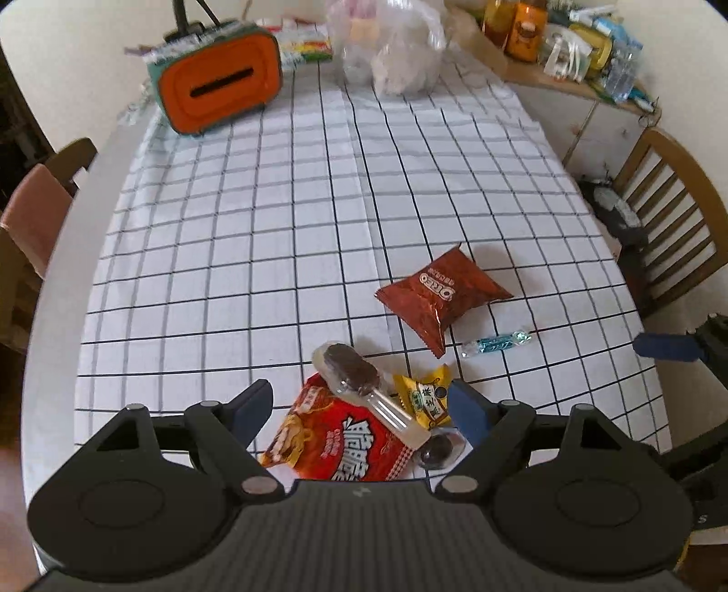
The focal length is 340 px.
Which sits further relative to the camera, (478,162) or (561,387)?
(478,162)

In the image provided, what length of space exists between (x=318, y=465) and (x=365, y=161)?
0.358m

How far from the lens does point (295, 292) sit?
32.9cm

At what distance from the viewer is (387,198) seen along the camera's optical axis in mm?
387

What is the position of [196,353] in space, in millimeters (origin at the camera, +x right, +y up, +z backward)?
(-157, -48, -296)

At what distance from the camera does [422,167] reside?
0.416m

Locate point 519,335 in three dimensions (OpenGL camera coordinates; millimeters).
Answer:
(154, -32, -308)

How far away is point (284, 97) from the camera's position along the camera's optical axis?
0.489 meters

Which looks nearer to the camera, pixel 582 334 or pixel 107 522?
pixel 107 522

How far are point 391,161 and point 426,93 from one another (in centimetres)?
21.5

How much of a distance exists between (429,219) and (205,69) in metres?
0.370

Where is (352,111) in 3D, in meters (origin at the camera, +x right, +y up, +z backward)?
(-0.014, 0.294, -0.469)

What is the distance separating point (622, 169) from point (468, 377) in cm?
97.0

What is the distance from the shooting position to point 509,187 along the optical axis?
0.409 metres

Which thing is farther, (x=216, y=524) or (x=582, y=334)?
(x=582, y=334)

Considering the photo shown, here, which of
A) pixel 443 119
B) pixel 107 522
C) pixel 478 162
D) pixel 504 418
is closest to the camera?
pixel 107 522

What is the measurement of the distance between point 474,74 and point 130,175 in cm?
65.9

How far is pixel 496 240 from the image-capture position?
14.47 inches

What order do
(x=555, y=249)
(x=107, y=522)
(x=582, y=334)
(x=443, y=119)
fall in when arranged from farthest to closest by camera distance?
(x=443, y=119)
(x=555, y=249)
(x=582, y=334)
(x=107, y=522)

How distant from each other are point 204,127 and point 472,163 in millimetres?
395

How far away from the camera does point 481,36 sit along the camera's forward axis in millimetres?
539

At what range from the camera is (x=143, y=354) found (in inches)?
11.48

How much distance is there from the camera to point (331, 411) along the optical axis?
248mm
